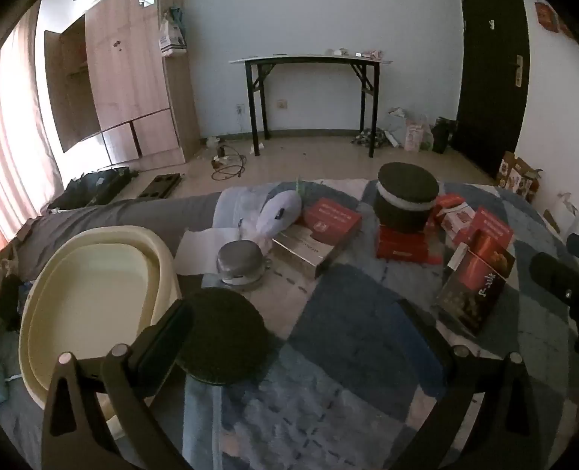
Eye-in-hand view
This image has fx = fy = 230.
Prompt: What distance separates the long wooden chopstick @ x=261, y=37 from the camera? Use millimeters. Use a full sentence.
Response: I can't see the long wooden chopstick here.

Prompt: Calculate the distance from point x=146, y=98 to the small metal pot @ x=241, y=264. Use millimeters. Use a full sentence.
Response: The straight-line distance between point x=146, y=98 and the small metal pot @ x=241, y=264 is 1710mm.

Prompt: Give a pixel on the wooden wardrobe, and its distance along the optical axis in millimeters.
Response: x=130, y=82, 1083mm

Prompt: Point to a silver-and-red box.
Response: x=315, y=234

